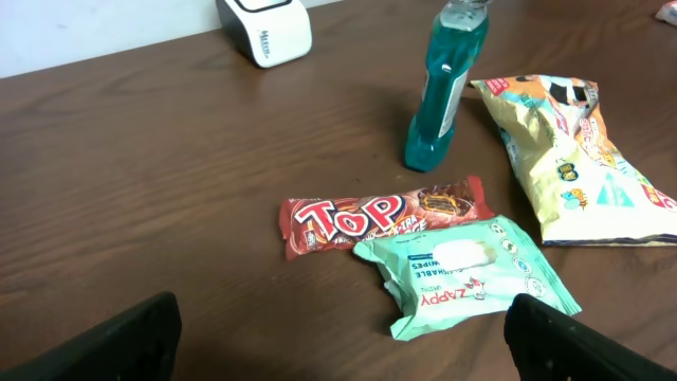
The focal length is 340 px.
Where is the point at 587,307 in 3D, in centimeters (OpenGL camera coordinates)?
(17.4, -8.2, -23.9)

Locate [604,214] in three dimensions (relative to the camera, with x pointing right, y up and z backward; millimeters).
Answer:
(188, -16, -243)

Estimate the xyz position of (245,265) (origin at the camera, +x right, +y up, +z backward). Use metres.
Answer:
(-0.071, -0.055, -0.256)

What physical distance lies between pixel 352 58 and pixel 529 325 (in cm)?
44.2

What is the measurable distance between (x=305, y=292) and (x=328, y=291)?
16mm

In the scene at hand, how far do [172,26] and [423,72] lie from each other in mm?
363

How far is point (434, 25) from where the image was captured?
0.798 ft

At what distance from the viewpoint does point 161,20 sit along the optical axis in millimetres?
480

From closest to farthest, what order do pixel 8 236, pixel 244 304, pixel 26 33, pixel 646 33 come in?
1. pixel 244 304
2. pixel 8 236
3. pixel 26 33
4. pixel 646 33

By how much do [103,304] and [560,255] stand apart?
13.29 inches

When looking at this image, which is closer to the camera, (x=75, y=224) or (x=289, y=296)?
(x=289, y=296)

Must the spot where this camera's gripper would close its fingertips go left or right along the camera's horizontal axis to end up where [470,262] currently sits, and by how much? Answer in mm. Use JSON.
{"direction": "right", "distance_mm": 85}

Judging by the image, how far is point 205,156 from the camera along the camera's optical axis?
0.33m

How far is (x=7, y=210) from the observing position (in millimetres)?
284

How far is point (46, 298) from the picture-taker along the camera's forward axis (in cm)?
23.4

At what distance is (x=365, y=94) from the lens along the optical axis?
410 mm

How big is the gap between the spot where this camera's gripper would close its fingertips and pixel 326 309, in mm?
148

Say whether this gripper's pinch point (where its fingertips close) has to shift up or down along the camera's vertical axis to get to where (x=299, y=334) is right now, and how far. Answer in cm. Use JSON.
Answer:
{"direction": "down", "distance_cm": 6.0}

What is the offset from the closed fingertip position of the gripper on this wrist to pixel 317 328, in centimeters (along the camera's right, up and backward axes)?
(-1.4, -5.7, -13.1)

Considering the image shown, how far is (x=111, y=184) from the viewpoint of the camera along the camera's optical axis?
306 mm

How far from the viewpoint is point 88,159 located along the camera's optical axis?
327mm

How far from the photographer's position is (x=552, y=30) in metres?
0.55

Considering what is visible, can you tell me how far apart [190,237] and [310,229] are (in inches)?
3.86

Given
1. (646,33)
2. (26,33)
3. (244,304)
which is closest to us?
(244,304)

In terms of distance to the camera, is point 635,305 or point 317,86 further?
point 317,86

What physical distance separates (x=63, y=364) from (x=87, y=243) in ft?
0.82

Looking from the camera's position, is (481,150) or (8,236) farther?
(481,150)
